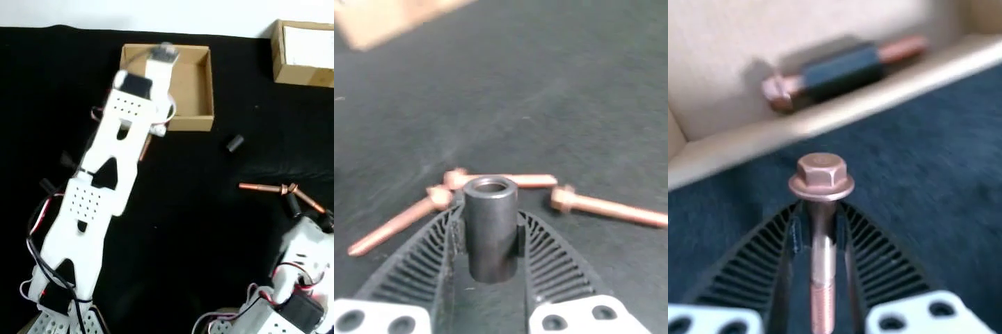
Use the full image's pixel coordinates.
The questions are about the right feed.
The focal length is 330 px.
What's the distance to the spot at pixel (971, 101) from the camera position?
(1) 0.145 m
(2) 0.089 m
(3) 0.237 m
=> (1)
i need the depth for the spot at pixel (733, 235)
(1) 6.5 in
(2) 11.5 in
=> (1)
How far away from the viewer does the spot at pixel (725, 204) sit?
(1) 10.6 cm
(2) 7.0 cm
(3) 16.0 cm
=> (3)
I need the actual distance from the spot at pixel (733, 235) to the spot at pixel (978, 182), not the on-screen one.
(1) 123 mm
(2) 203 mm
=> (1)
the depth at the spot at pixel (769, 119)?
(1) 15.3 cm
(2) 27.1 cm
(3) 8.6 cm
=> (1)
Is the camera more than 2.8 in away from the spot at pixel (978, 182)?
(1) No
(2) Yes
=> (2)
